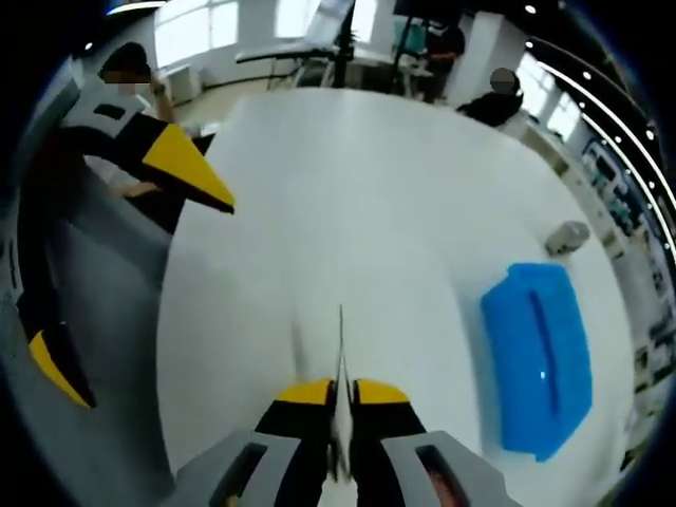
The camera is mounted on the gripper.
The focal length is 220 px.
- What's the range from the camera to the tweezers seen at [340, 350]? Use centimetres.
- about 14.9 cm
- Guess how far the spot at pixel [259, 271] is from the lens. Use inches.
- about 6.7 in
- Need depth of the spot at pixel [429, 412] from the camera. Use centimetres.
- about 13.2 cm
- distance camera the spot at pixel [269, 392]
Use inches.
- about 5.0 in
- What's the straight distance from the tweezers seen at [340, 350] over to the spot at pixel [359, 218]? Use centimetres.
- about 12.4 cm
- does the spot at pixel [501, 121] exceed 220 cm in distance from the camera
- nope
